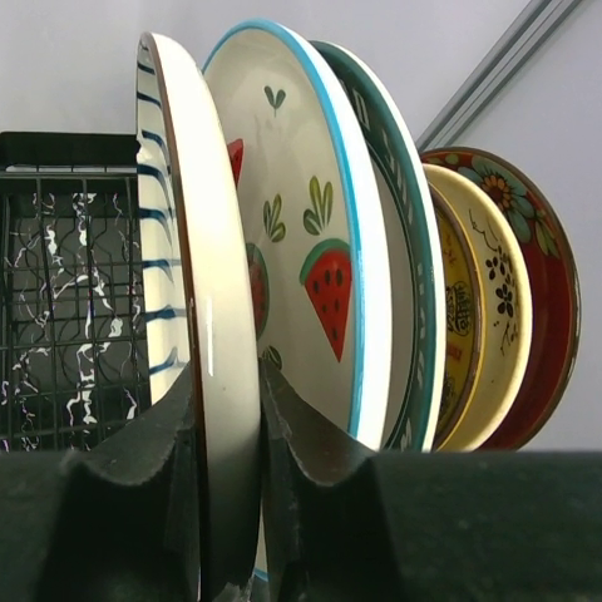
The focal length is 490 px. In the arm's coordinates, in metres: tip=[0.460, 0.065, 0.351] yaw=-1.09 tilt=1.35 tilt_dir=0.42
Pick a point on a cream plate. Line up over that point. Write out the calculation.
Cream plate: pixel (191, 232)
Spot straight below the gripper: (151, 496)
Gap right in the image ≈ -0.020 m (measured in the arm's xy plane; from this camera angle, the point appears right of the landing spot)
Gap up in the image ≈ 0.006 m
Image right, in the arm's axes = (cos(yaw), sin(yaw)) = (cos(-1.09), sin(-1.09)) = (0.462, -0.887)
Image up, in the arm's axes = (-sin(yaw), cos(yaw)) = (0.887, 0.462)
Move = gap right × image right + gap up × image up = -0.020 × (0.462, -0.887) + 0.006 × (0.887, 0.462) = (-0.004, 0.021) m
Goal = tip + move = (0.460, 0.065) + (-0.004, 0.021) = (0.456, 0.086) m
Length of the move = √((-0.004)² + 0.021²) = 0.021 m
Lined up before moving (within 0.02 m)? 0.021 ≥ 0.02, so no
